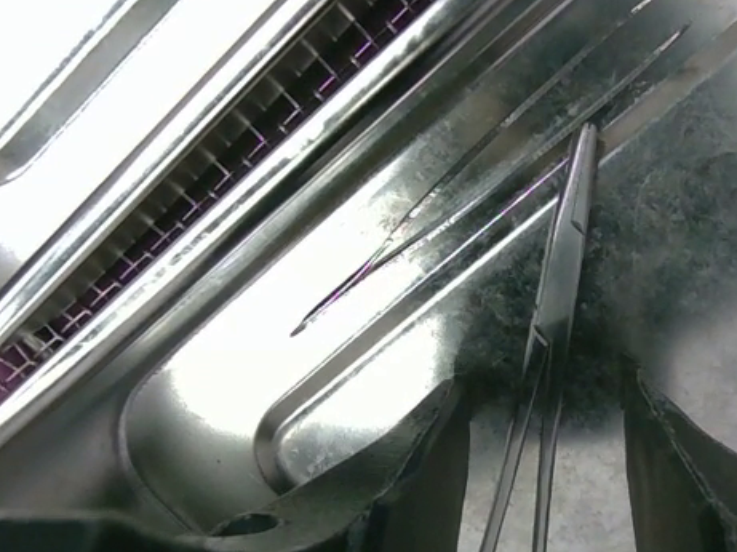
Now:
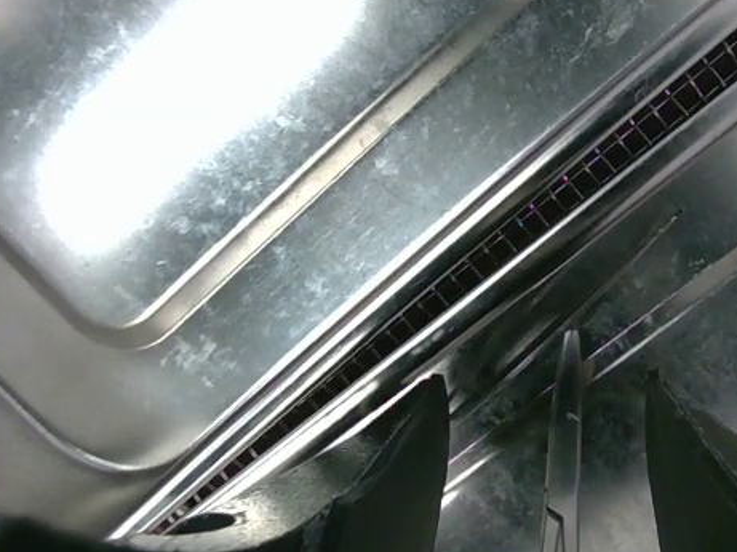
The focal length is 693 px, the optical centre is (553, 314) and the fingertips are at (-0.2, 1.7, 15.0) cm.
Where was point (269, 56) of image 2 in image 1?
out of view
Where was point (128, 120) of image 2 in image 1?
out of view
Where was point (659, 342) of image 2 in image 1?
[597, 178]
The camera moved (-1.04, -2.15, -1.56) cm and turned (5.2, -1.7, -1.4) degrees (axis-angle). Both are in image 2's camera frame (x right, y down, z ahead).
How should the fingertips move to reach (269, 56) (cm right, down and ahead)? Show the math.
Match in image 1: out of view, so can't triangulate
Depth ≈ 14.6 cm
Right of the camera = (x - centre x) · depth / focal length = (269 - 553) · 14.6 / 693 = -6.0 cm
Down from the camera = (y - centre y) · depth / focal length = (56 - 314) · 14.6 / 693 = -5.4 cm
Offset = (right, down, depth) - fingertips = (-6.0, -5.4, 14.6) - (-0.2, 1.7, 15.0) = (-5.8, -7.1, -0.4) cm
Between the fingers? no
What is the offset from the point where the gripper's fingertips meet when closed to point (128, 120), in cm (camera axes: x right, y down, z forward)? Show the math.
Match in image 1: out of view, so can't triangulate
Depth ≈ 14.9 cm
Right of the camera = (x - centre x) · depth / focal length = (128 - 553) · 14.9 / 693 = -9.1 cm
Down from the camera = (y - centre y) · depth / focal length = (120 - 314) · 14.9 / 693 = -4.2 cm
Offset = (right, down, depth) - fingertips = (-9.1, -4.2, 14.9) - (-0.2, 1.7, 15.0) = (-8.9, -5.9, -0.1) cm
Between the fingers? no
